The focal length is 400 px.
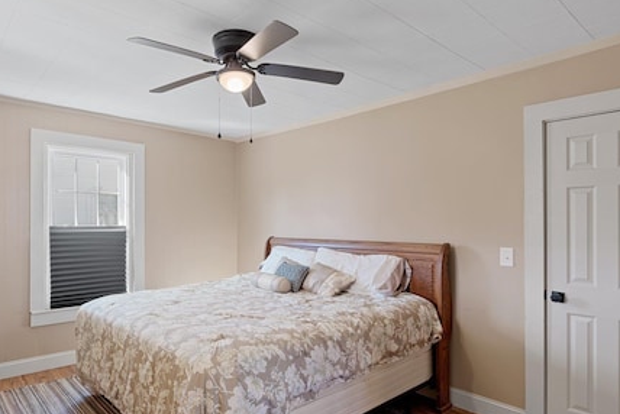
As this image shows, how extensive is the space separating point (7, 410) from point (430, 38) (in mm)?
3953

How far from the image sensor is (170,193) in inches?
181

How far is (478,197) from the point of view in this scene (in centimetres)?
321

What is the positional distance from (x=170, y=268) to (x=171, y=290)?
1353 millimetres

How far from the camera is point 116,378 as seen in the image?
2404mm

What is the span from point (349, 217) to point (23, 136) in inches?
127

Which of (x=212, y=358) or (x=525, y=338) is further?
(x=525, y=338)

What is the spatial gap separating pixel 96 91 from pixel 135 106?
1.51 ft

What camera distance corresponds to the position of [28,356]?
3.44 m

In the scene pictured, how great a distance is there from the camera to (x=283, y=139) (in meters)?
4.74

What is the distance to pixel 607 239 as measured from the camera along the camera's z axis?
2.71 meters

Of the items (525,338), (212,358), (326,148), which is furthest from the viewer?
(326,148)

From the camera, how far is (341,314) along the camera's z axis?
2650 millimetres

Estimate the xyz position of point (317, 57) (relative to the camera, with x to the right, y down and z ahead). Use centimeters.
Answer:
(3, -100, 272)

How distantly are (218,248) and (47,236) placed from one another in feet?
6.63

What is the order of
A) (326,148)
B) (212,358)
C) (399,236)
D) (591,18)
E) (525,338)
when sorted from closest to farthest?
(212,358) < (591,18) < (525,338) < (399,236) < (326,148)

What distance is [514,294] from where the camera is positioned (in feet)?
9.95

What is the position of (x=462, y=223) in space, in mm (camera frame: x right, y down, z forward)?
(1170, 138, 3275)

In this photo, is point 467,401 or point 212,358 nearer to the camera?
point 212,358

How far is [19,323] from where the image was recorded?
3408 mm

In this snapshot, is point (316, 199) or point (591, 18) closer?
point (591, 18)

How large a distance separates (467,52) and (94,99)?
3.06 meters

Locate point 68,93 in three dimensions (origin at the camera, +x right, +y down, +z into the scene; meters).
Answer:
(-2.12, -0.99, 3.29)
